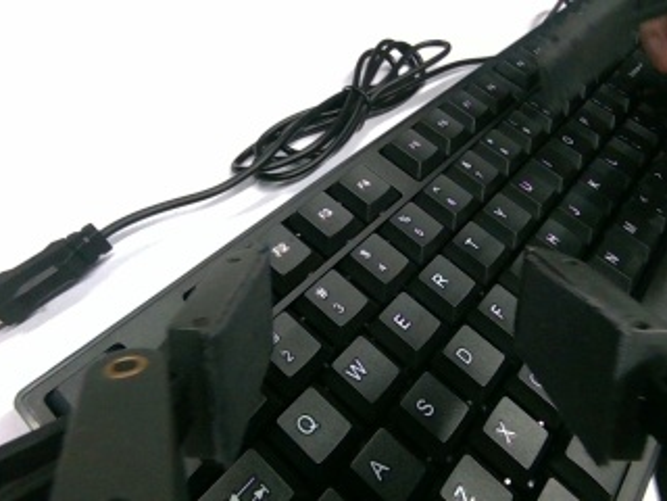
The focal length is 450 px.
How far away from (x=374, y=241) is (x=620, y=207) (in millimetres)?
103

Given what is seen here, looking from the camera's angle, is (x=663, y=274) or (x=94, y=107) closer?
(x=663, y=274)

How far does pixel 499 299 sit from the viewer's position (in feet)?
0.437

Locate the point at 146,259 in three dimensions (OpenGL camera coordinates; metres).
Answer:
(-0.061, -0.003, -0.152)

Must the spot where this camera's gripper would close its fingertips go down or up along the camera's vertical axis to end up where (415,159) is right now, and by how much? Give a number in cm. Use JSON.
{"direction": "up", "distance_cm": 4.0}

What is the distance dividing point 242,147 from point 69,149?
2.53 inches

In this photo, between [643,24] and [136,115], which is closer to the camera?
[643,24]

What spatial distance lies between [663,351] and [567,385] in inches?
0.74

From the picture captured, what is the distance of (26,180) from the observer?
16.6cm

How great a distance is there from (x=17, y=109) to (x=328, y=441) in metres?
0.179

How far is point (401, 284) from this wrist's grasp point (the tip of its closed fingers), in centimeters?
2.4

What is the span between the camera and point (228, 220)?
0.165 m

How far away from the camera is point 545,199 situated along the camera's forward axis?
0.160 metres

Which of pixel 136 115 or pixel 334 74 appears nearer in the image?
pixel 136 115

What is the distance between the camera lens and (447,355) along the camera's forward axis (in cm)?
12.1

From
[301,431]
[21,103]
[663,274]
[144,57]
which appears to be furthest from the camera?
[144,57]

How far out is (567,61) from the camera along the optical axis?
15.4 cm

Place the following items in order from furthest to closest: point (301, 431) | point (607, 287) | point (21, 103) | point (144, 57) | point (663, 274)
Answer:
point (144, 57) > point (21, 103) > point (663, 274) > point (301, 431) > point (607, 287)

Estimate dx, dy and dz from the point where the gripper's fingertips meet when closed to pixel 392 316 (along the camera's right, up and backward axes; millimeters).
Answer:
(1, -11, -13)

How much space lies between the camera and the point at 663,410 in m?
0.060

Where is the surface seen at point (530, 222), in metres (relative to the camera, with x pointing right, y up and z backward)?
(0.068, 0.010, -0.153)

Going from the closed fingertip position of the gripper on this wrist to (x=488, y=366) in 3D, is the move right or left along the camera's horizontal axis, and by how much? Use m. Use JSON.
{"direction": "right", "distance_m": 0.027}

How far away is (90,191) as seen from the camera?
0.544ft

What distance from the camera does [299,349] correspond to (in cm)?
11.7

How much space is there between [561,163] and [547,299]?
4.34 inches

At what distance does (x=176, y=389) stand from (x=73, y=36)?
0.223 m

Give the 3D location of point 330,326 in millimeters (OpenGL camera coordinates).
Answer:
(-1, -21, -123)
